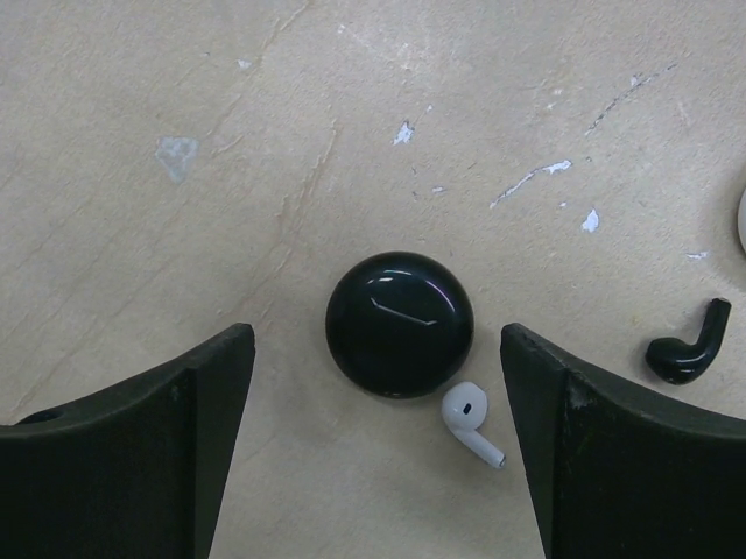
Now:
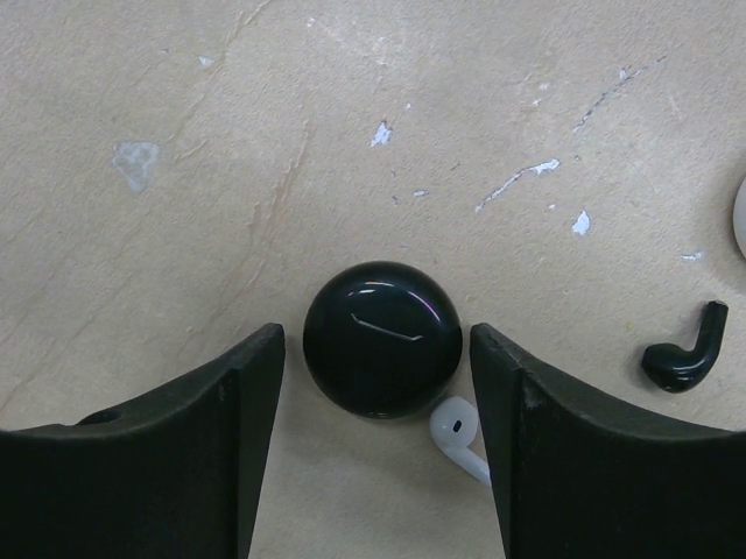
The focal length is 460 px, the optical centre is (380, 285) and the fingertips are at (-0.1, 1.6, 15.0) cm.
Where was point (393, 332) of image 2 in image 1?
[410, 316]
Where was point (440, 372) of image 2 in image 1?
[451, 356]
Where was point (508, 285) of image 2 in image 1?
[519, 278]
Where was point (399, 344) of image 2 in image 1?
[414, 328]
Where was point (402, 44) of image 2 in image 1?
[425, 50]
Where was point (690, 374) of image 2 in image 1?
[692, 366]
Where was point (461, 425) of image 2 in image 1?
[470, 408]
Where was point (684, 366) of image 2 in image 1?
[687, 359]
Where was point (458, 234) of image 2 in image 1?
[473, 229]
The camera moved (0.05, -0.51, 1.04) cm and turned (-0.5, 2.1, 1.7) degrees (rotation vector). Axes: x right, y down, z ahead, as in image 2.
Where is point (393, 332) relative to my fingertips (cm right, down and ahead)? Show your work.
In image 1: (410, 316)
Lens distortion: small
With the camera's turn undone = (410, 316) rotated by (0.5, -2.1, -1.7) degrees = (394, 311)
Parallax in y = 311 − 332 = -21 px
Pixels from centre = 311 − 285 = 26 px
Depth = (focal length × move down − pixels from centre × move ahead) / parallax = (460 × (-0.51) − 26 × 1.04) / (-21) = (-234.6 − 27.04) / (-21) = -261.64 / (-21) = 12.5 cm
Right of the camera = (x − centre x) × depth / focal length = (393 − 380) × 12.5 / 460 = 0.4 cm
Down from the camera = (y − centre y) × depth / focal length = (332 − 285) × 12.5 / 460 = 1.3 cm
Offset = (right, down, depth) − fingertips = (0.4, 1.3, 12.5) − (-0.1, 1.6, 15.0) = (0.5, -0.3, -2.5) cm
If I closed now, would that point be between the fingertips? no
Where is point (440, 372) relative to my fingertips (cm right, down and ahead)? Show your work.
In image 1: (451, 356)
Lens distortion: small
With the camera's turn undone = (451, 356) rotated by (0.5, -2.1, -1.7) degrees = (436, 350)
Parallax in y = 350 − 372 = -22 px
Pixels from centre = 350 − 285 = 65 px
Depth = (focal length × move down − pixels from centre × move ahead) / parallax = (460 × (-0.51) − 65 × 1.04) / (-22) = (-234.6 − 67.6) / (-22) = -302.2 / (-22) = 13.7 cm
Right of the camera = (x − centre x) × depth / focal length = (440 − 380) × 13.7 / 460 = 1.8 cm
Down from the camera = (y − centre y) × depth / focal length = (372 − 285) × 13.7 / 460 = 2.6 cm
Offset = (right, down, depth) − fingertips = (1.8, 2.6, 13.7) − (-0.1, 1.6, 15.0) = (1.9, 1.0, -1.3) cm
If I closed now, would that point be between the fingertips? yes
